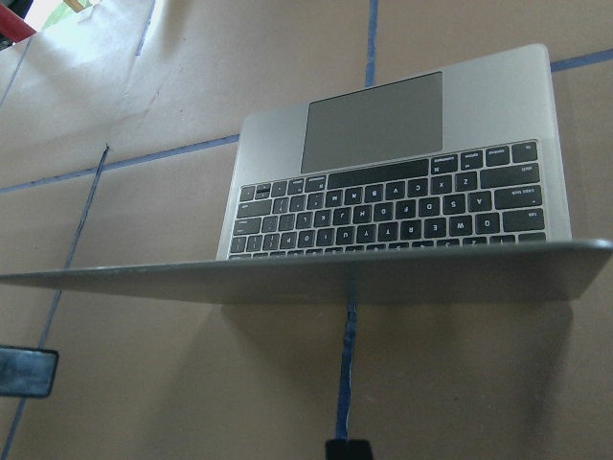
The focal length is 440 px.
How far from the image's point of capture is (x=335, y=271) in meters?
0.169

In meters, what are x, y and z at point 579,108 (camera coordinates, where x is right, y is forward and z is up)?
(0.208, 0.338, 0.092)

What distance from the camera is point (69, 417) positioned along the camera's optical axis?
462 mm

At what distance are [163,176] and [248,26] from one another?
233 millimetres

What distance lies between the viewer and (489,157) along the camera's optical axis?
34.8cm

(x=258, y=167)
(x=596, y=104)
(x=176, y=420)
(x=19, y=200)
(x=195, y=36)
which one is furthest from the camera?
(x=19, y=200)

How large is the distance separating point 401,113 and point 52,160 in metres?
0.573

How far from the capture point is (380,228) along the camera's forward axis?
368 mm

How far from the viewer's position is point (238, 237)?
43.9cm

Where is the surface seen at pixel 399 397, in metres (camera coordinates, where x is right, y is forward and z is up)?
(0.066, 0.317, -0.121)

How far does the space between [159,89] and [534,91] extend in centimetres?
49.2

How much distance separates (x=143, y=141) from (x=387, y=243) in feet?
1.307

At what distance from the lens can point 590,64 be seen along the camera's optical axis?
34.7 centimetres

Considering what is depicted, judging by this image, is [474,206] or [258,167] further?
[258,167]

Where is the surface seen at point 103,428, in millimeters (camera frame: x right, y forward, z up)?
(-200, 434, -197)

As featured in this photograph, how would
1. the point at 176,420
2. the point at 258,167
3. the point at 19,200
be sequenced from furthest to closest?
the point at 19,200, the point at 258,167, the point at 176,420

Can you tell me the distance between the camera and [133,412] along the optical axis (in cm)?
42.5

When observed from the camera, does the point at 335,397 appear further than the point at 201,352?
No

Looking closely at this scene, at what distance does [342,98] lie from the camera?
1.471 feet

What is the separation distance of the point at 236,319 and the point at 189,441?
0.110 metres

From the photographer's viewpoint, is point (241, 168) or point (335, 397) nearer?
point (335, 397)

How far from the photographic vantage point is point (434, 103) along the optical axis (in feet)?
1.288

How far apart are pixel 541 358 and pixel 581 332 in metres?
0.030
